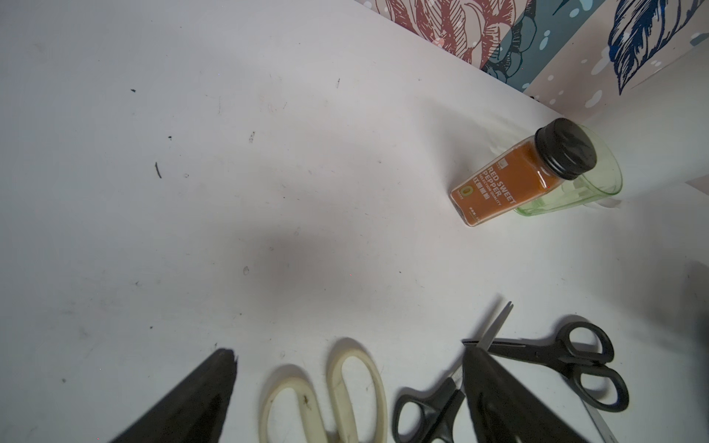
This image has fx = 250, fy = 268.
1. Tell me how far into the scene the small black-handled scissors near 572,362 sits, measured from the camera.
It's about 23.5 cm away.
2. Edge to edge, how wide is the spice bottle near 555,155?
Best guess: 4.3 cm.
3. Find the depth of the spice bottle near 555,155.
17.8 cm or so.
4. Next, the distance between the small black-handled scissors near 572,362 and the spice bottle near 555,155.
19.0 cm
